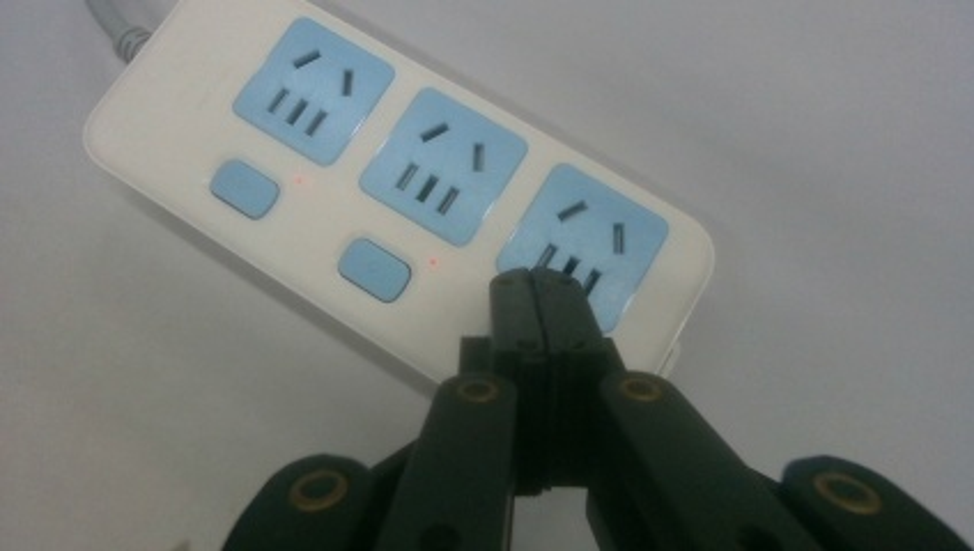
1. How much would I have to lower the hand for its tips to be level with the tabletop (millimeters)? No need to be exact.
43 millimetres
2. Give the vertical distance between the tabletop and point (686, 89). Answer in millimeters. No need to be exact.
0 millimetres
